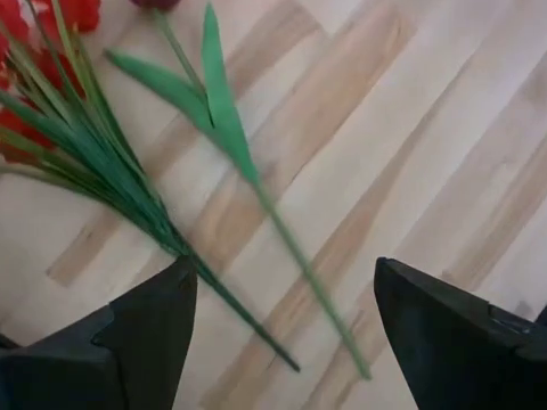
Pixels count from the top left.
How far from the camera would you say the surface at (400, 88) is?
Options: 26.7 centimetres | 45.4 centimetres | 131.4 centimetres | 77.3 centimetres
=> 26.7 centimetres
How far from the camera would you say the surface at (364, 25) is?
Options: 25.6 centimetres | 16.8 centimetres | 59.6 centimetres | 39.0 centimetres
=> 25.6 centimetres
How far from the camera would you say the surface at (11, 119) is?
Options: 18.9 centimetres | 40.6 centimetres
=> 18.9 centimetres
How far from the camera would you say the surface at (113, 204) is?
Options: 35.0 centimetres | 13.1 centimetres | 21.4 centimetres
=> 21.4 centimetres
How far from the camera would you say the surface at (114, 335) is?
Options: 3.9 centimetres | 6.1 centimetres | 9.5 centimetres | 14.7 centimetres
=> 6.1 centimetres
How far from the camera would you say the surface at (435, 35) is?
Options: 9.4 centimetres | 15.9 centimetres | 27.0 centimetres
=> 27.0 centimetres
